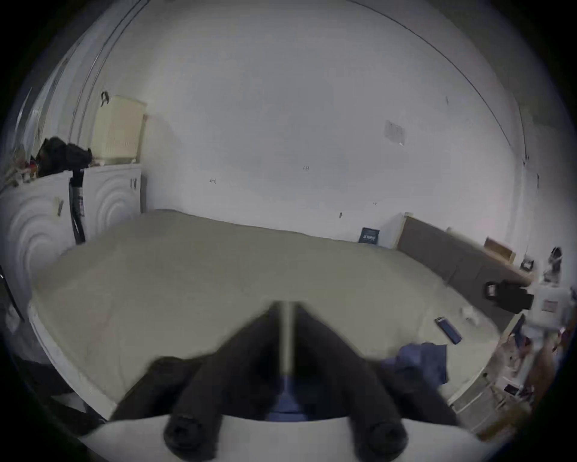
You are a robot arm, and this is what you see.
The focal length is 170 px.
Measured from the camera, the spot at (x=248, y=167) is 1124 mm away.
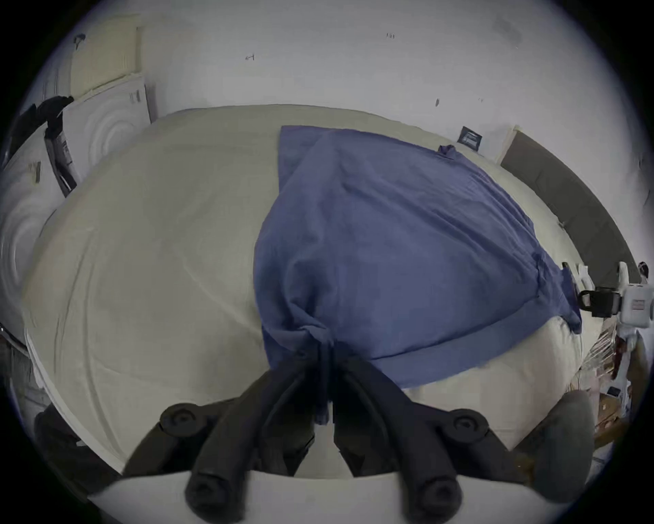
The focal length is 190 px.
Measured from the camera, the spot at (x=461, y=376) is 124 mm away.
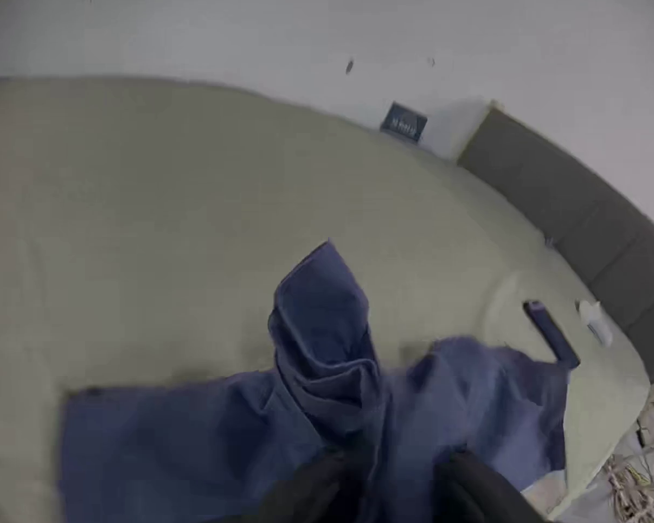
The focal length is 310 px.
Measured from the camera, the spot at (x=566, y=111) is 1182 mm away.
